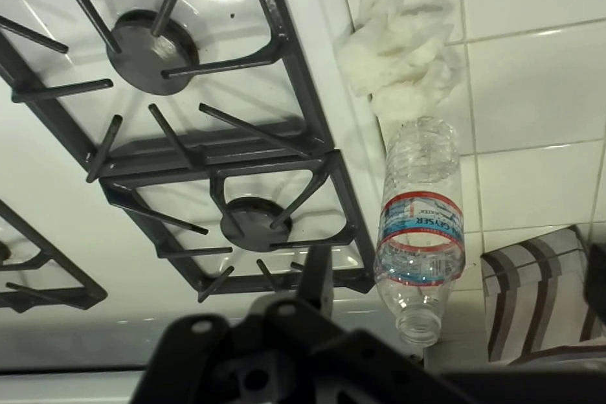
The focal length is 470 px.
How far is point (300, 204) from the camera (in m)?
0.47
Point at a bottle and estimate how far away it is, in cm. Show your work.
Location: (420, 248)
Edge pixels: (379, 226), (463, 236)
Size in pixels = √((463 - 379)² + (236 - 226)²) = 85 px
Real size ≈ 5.8 cm
Depth = focal length · real size / size in pixels = 470 · 5.8 / 85 = 32.1 cm
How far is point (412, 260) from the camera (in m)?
0.31
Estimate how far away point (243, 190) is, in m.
0.52
